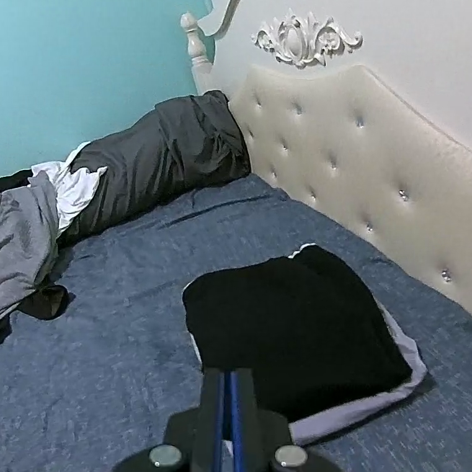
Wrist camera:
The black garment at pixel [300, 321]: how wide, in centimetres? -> 22.3 cm
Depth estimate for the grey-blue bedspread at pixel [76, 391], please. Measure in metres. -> Around 0.590 m.
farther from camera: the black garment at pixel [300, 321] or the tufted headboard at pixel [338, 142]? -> The tufted headboard, it's more distant.
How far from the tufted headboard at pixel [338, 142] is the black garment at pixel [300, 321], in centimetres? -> Roughly 36.4 cm.
